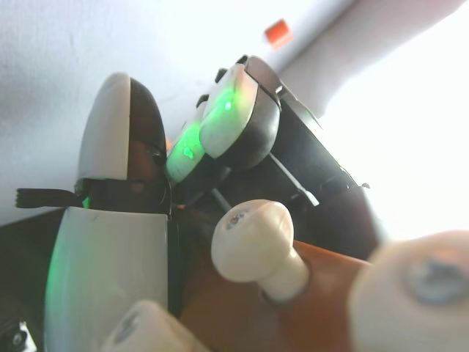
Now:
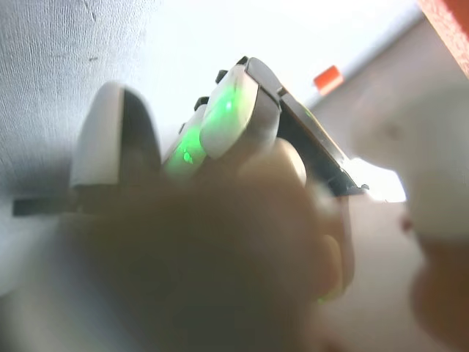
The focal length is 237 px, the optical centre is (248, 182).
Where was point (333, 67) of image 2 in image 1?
[282, 20]
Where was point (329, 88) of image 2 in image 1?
[280, 43]
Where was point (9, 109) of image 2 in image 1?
out of view
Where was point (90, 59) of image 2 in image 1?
out of view
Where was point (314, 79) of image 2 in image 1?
[265, 31]
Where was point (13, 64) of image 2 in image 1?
out of view
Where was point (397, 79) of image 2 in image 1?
[345, 46]
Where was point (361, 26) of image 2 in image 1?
out of view
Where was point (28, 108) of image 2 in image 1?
out of view
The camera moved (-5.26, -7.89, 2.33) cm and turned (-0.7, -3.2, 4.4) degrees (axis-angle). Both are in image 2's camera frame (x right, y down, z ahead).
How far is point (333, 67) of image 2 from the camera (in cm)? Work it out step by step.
In image 1: (282, 20)
Lens distortion: small
Corrected for the turn = (282, 20) rotated by (0.7, 3.2, -4.4) degrees = (283, 12)
Parallax in y = 12 - 67 = -55 px
Pixels from centre = 12 - 182 = -170 px
Depth = (focal length · move down - pixels from centre · move ahead) / parallax = (237 · (-7.89) - (-170) · 2.33) / (-55) = (-1869.93 - (-396.1)) / (-55) = -1473.83 / (-55) = 26.8 cm
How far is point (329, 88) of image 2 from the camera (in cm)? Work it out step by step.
In image 1: (280, 43)
Lens distortion: small
Corrected for the turn = (280, 43) rotated by (0.7, 3.2, -4.4) degrees = (283, 35)
Parallax in y = 35 - 88 = -53 px
Pixels from centre = 35 - 182 = -147 px
Depth = (focal length · move down - pixels from centre · move ahead) / parallax = (237 · (-7.89) - (-147) · 2.33) / (-53) = (-1869.93 - (-342.51)) / (-53) = -1527.42 / (-53) = 28.8 cm
